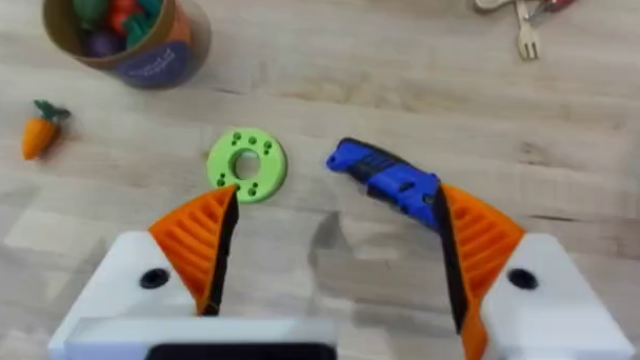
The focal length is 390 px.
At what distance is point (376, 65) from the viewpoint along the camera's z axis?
1.545 feet

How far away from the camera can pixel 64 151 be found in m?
0.492

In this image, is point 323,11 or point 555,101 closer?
point 555,101

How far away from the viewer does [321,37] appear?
485 mm

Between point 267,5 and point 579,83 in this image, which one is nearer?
point 579,83

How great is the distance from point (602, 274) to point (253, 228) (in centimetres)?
38.4

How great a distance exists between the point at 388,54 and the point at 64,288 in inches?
18.84

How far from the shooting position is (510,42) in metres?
0.460

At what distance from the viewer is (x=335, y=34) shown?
0.484 metres

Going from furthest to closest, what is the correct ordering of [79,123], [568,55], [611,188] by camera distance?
[79,123], [568,55], [611,188]

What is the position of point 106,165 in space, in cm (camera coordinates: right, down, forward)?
(-26.4, -1.8, 48.2)

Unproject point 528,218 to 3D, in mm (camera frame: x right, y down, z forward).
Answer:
(232, 43, 423)

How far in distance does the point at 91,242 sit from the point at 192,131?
0.585 feet

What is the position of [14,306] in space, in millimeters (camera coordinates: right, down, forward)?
(-360, 149, 464)

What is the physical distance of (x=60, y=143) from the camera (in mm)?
494

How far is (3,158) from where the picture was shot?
1.634 ft

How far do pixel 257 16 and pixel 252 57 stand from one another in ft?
0.190

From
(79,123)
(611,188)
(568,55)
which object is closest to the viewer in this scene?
(611,188)

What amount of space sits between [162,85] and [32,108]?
6.93 inches

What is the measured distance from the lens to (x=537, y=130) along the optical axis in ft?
1.436

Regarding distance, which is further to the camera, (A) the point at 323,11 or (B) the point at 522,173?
(A) the point at 323,11

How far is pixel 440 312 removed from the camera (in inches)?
16.34

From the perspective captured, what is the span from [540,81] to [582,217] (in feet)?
0.535
